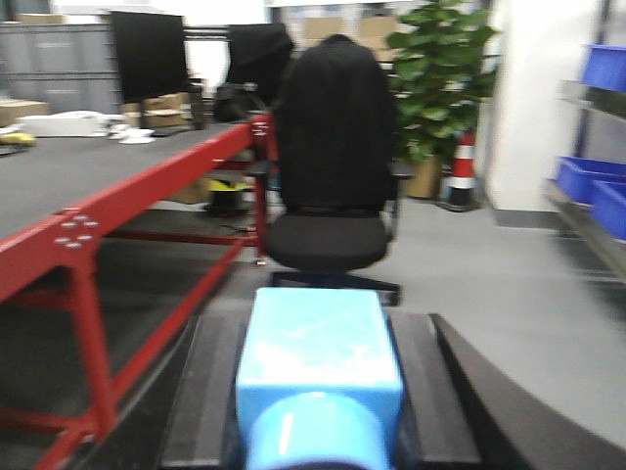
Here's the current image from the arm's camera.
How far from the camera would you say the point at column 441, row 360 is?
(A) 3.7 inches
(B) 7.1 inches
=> (A) 3.7 inches
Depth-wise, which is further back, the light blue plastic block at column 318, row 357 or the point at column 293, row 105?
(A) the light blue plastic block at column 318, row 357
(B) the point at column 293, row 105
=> (B) the point at column 293, row 105
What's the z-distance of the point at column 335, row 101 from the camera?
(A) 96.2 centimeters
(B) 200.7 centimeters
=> (B) 200.7 centimeters
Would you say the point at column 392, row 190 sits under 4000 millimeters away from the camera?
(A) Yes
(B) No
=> (A) Yes
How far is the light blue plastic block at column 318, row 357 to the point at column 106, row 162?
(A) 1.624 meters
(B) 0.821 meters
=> (A) 1.624 meters
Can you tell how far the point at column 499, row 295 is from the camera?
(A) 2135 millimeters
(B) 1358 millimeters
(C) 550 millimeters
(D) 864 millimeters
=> (A) 2135 millimeters
